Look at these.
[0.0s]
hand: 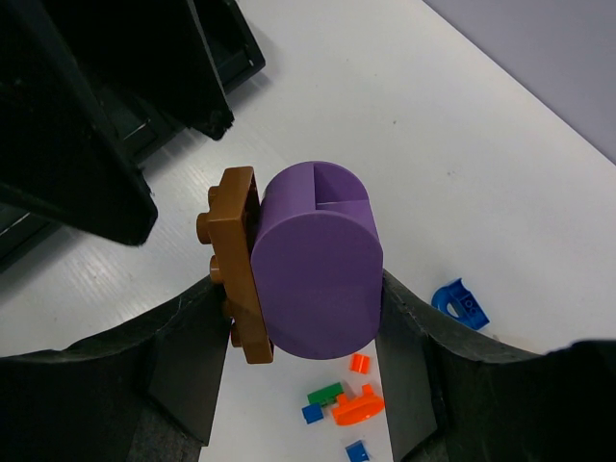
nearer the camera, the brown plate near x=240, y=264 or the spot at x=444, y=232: the brown plate near x=240, y=264
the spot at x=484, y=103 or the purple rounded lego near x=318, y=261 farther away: the spot at x=484, y=103
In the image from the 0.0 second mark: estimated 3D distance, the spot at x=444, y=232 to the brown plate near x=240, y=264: 31.7 cm
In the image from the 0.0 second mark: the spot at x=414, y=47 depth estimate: 43.9 cm
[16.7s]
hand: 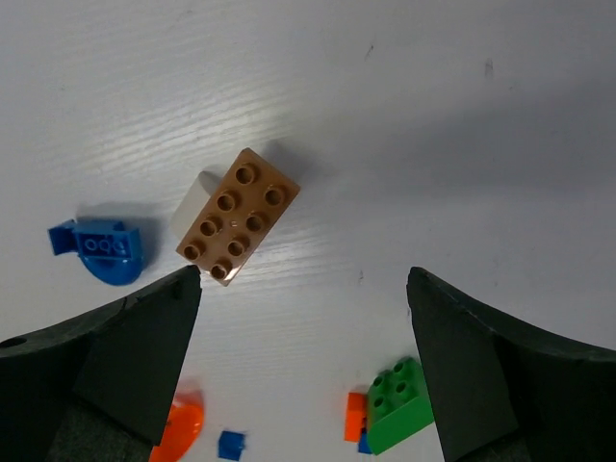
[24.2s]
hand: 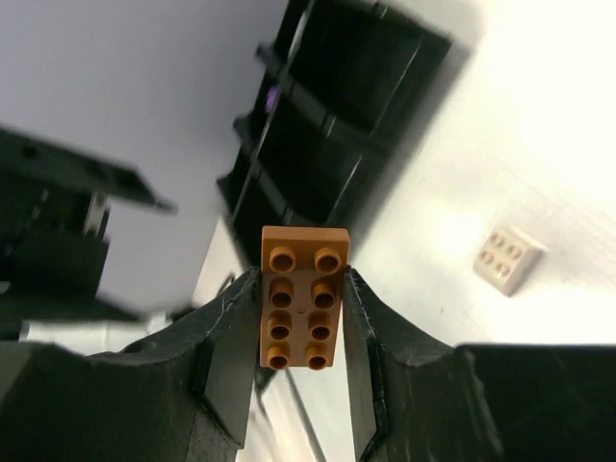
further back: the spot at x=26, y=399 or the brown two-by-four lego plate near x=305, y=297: the brown two-by-four lego plate near x=305, y=297
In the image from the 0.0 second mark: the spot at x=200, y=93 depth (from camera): 14.2 cm
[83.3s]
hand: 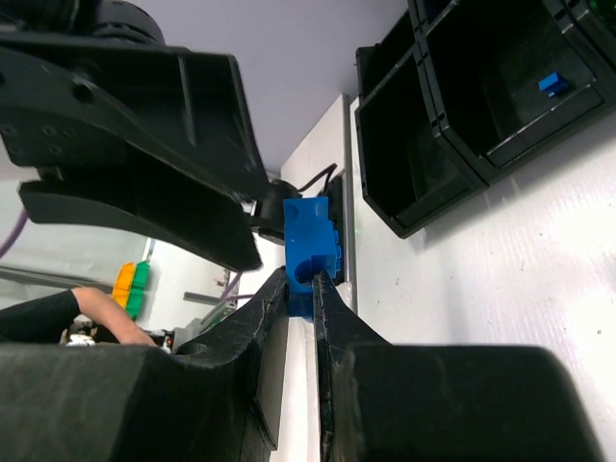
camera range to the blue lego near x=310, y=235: 14.4 cm
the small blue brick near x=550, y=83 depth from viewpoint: 32.4 cm
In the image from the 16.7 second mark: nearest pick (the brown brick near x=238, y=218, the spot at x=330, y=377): the brown brick near x=238, y=218
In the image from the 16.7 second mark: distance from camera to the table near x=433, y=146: 18.2 cm
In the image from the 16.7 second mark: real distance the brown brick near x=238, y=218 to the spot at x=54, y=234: 10.9 cm
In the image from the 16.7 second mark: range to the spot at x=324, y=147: 18.9 cm
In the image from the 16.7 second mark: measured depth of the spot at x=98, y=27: 18.1 cm
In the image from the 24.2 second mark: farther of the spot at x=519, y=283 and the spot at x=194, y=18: the spot at x=194, y=18
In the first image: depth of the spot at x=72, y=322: 35.1 cm
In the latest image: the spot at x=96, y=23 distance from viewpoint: 21.1 cm
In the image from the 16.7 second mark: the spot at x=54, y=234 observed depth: 20.3 cm
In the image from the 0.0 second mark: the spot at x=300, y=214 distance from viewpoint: 10.0 cm
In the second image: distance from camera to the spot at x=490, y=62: 16.7 cm
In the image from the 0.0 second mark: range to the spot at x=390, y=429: 10.7 cm
